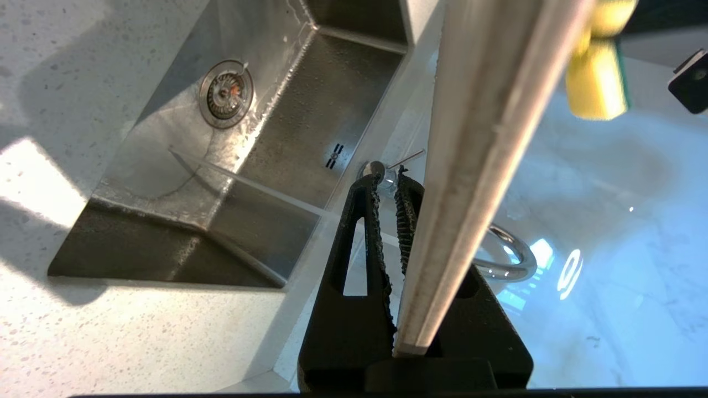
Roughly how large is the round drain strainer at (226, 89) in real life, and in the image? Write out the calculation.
Physical size: about 10.7 cm
Edges: (226, 61), (226, 127)
Size in the image = 127 - 61 = 66 px
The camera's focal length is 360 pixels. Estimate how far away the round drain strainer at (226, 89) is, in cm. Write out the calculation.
Depth = focal length * physical size / size in the image = 360 * 10.7 / 66 = 58.4 cm
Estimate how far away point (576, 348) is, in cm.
56.3
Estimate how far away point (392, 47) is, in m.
0.654
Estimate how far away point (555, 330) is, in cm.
57.7
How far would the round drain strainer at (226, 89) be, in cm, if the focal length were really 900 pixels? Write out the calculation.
Depth = focal length * physical size / size in the image = 900 * 10.7 / 66 = 145.9 cm
